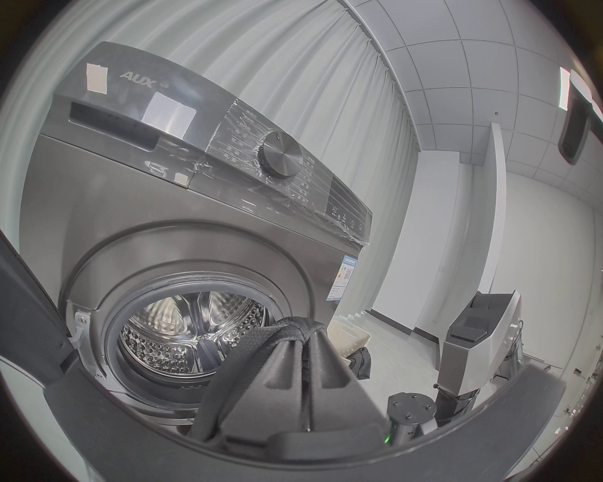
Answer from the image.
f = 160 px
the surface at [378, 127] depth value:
1.29 m.
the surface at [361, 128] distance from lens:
1.14 m.
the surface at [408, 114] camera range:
1.70 m.
